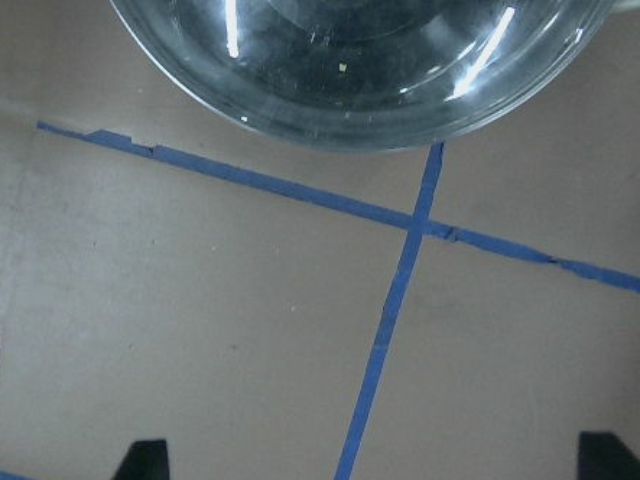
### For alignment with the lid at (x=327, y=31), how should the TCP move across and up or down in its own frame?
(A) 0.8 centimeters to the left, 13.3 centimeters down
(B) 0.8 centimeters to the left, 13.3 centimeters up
B

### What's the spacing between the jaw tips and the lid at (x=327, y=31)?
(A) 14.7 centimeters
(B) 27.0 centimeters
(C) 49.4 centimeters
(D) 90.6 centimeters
B

